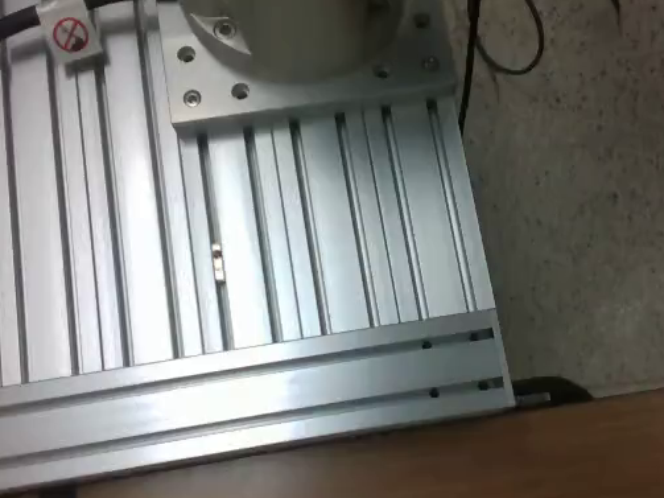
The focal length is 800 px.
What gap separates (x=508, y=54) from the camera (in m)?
1.388

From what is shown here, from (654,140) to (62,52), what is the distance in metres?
1.086

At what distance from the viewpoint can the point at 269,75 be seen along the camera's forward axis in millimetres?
503

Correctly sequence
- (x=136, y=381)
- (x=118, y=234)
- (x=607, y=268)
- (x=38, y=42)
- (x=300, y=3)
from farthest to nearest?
(x=607, y=268) > (x=38, y=42) > (x=118, y=234) > (x=136, y=381) > (x=300, y=3)

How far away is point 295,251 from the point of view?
1.648ft

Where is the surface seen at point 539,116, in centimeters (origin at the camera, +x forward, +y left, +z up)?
(136.0, -34.9, 22.2)

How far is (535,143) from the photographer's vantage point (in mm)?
1348

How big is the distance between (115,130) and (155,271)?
3.87 inches

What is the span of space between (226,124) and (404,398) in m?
0.204

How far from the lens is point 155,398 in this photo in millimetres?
480

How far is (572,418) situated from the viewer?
1.729ft

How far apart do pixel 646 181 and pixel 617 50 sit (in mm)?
238

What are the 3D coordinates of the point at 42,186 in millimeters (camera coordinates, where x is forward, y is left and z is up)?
(520, 182, 39)

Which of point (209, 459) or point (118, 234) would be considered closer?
point (209, 459)

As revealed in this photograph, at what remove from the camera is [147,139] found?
525mm

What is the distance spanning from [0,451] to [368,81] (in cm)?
31.2

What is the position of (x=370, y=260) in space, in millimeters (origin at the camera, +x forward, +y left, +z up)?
(501, -24, -7)

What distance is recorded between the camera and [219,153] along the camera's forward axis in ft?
1.704

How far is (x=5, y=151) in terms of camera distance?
52.9cm

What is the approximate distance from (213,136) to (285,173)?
0.172 ft

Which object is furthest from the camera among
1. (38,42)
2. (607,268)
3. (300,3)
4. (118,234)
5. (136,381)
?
(607,268)

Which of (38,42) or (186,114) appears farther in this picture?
(38,42)

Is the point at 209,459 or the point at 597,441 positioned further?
the point at 597,441
